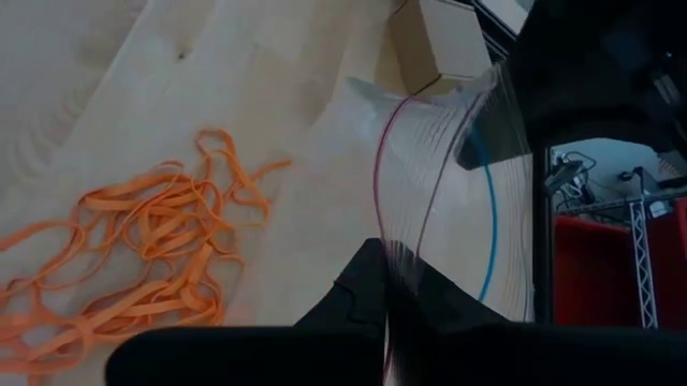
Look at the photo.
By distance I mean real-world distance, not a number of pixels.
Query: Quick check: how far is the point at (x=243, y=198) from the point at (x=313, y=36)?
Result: About 7.5 inches.
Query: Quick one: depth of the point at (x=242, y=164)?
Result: About 11.3 inches.
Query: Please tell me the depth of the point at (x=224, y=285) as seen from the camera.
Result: About 10.2 inches.
